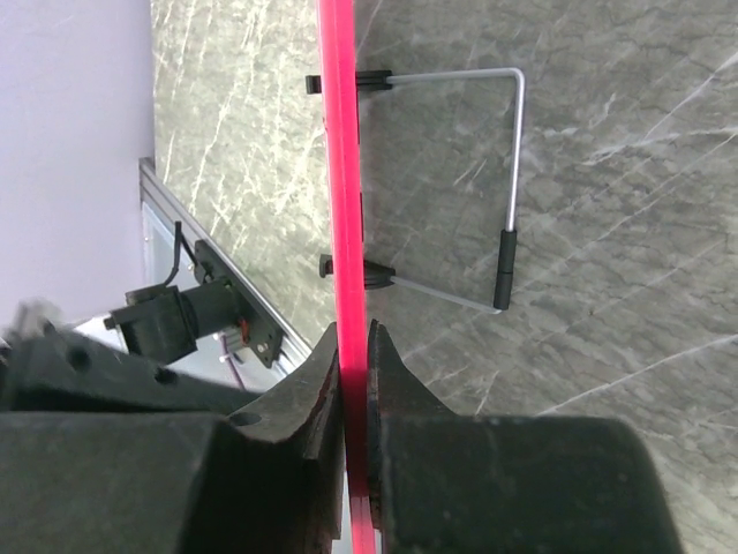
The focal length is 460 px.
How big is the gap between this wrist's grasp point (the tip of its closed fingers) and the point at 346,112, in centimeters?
8.2

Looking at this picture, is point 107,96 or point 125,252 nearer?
point 107,96

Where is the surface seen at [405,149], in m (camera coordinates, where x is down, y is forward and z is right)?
(-0.091, 0.330, 0.020)

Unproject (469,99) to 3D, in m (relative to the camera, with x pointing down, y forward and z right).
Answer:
(-0.109, 0.282, 0.057)

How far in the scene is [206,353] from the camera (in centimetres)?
70.3

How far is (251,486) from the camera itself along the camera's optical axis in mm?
44

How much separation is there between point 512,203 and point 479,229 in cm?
3.2

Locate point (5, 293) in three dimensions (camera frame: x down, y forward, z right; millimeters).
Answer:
(29, 685, -570)

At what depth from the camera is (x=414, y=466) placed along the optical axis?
3.1 centimetres

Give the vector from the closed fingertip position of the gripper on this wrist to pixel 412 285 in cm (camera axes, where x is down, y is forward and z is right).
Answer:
(-1.0, 20.7, 3.2)

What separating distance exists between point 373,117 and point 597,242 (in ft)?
0.610

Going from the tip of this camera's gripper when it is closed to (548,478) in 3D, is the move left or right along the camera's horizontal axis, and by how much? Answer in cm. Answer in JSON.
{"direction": "right", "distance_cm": 1.7}

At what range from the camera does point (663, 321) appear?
0.238m

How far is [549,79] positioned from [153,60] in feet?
1.776

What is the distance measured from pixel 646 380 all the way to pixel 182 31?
0.563m

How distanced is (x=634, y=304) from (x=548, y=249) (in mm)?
56

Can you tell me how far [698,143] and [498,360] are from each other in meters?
0.178

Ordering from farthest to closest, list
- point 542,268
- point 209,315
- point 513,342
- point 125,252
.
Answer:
point 125,252 → point 209,315 → point 513,342 → point 542,268

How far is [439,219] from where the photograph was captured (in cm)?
32.4

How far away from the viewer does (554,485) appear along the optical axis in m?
0.031

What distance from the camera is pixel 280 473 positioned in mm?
50

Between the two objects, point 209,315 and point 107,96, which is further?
point 107,96

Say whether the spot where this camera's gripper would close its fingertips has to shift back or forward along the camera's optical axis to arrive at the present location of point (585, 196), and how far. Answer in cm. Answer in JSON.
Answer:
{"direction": "forward", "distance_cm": 10.0}

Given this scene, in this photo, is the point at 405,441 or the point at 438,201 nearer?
the point at 405,441

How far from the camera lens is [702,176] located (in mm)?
209

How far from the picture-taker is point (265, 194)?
47.8cm

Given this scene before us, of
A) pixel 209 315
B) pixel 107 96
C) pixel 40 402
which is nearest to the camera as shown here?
pixel 40 402
